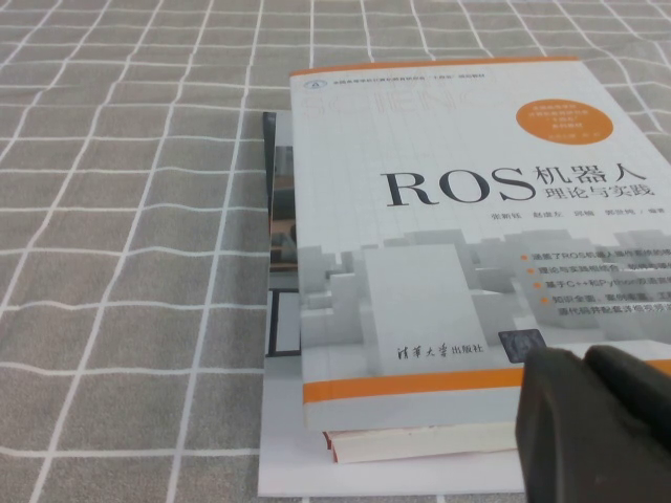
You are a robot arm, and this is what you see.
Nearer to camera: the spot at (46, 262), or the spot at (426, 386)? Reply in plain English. That's the spot at (426, 386).
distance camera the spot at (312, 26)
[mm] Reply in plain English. 539 millimetres or so.
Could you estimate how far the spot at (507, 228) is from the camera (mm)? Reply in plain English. About 249 millimetres.
